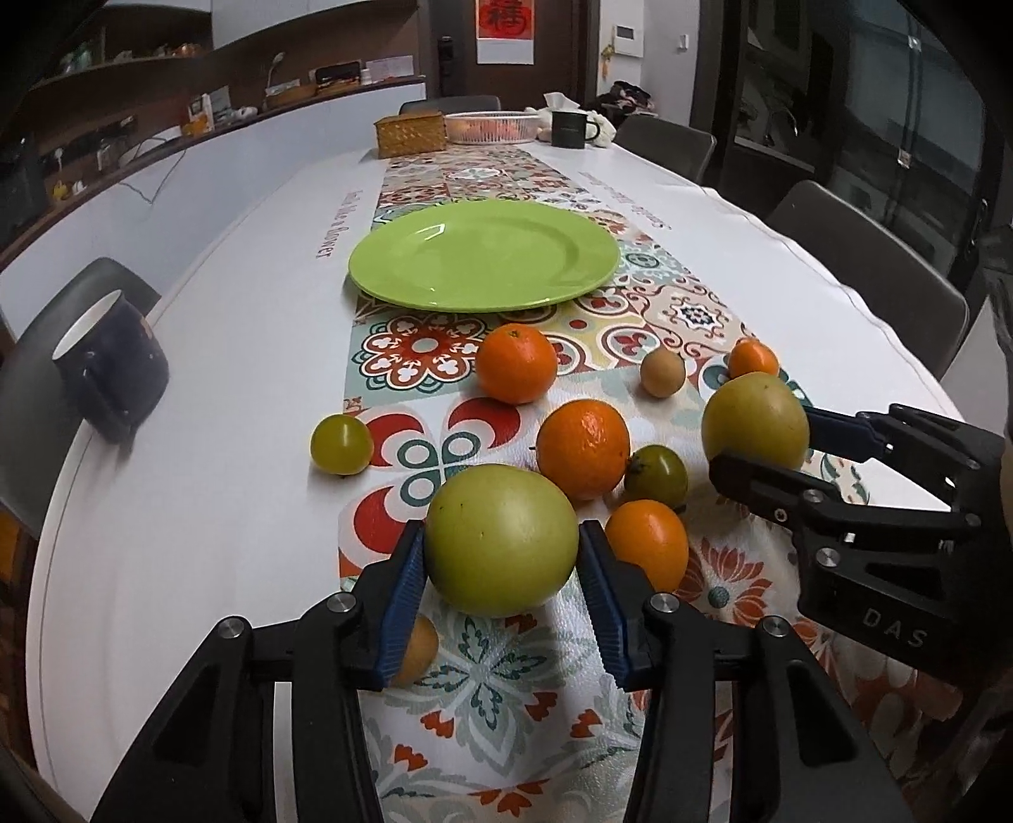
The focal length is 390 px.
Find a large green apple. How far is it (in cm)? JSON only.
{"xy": [501, 539], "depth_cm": 9.9}
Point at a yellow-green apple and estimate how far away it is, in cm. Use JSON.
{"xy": [754, 421], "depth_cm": 12.4}
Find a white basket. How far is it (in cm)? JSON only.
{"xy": [491, 127], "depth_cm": 70.2}
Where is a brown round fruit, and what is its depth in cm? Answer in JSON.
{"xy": [662, 374], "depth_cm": 18.6}
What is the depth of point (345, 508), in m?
0.159
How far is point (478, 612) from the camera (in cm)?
10.4
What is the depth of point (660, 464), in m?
0.144
